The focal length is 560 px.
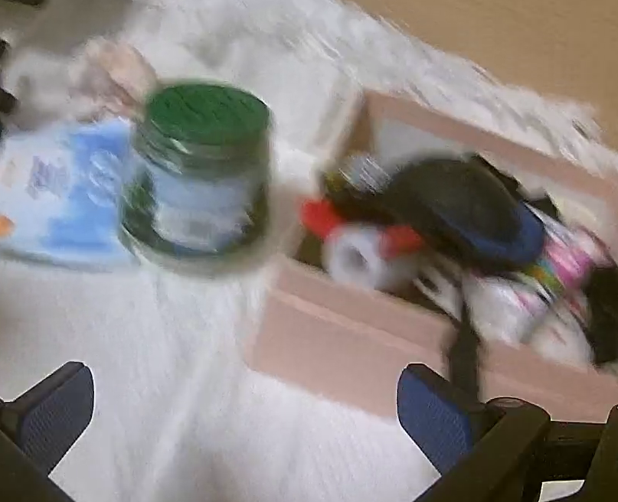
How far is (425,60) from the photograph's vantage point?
39.6 cm

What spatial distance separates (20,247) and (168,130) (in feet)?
0.320

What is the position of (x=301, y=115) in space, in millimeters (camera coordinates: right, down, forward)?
(-4, -97, 399)

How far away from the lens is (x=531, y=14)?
0.374m

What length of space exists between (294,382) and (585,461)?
0.594 feet

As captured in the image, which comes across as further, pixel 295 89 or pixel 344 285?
pixel 295 89

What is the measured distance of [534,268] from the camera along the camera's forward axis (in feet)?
0.816

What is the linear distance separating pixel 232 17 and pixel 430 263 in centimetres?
24.2

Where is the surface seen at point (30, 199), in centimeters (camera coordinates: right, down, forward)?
(-15.3, -2.9, 28.7)

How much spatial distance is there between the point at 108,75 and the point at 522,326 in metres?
0.294

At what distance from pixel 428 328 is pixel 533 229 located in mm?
90

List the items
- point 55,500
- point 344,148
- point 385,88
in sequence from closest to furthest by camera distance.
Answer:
1. point 55,500
2. point 344,148
3. point 385,88

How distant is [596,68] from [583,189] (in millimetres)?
98

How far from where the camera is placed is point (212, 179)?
0.259 meters

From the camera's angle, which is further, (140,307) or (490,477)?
(140,307)

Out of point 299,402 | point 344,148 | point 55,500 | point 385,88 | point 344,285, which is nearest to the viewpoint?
point 55,500

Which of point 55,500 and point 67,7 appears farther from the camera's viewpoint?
point 67,7

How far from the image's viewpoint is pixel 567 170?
0.363 meters

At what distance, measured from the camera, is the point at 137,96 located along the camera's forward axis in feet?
1.169

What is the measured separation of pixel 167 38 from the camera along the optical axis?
38.9 cm

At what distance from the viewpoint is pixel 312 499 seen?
8.46 inches

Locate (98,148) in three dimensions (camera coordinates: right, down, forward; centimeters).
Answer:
(-13.3, -6.6, 34.0)

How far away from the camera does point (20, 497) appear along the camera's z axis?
0.061m
